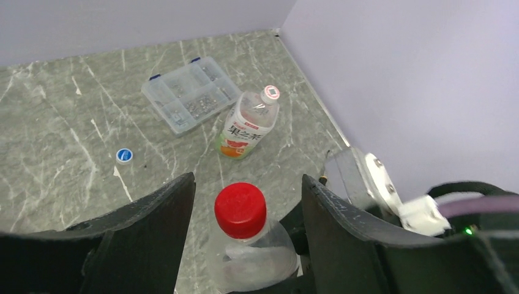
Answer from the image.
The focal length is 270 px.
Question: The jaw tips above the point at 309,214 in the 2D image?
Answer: Yes.

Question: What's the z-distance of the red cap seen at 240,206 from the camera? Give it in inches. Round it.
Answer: Around 6in.

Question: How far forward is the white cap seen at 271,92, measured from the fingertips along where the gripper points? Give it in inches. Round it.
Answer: Around 11in.

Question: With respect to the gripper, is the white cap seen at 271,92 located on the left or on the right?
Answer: Right.

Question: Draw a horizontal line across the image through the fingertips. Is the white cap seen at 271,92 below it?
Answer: No.

